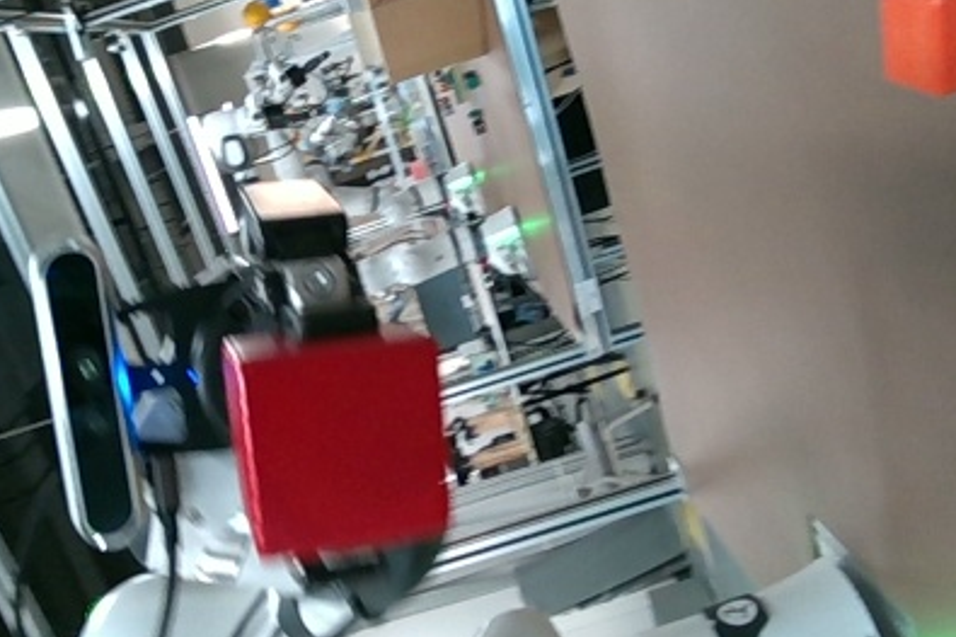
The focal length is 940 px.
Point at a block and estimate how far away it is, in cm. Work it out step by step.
Location: (337, 442)
Edge pixels: (328, 340), (347, 552)
Size in the image = sqrt((347 - 328)^2 + (552 - 340)^2) = 213 px
Actual size: about 5.4 cm
Depth = focal length * actual size / size in the image = 940 * 5.4 / 213 = 23.8 cm
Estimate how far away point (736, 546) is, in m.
1.376
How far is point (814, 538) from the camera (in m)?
1.015
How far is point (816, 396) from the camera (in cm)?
88.5
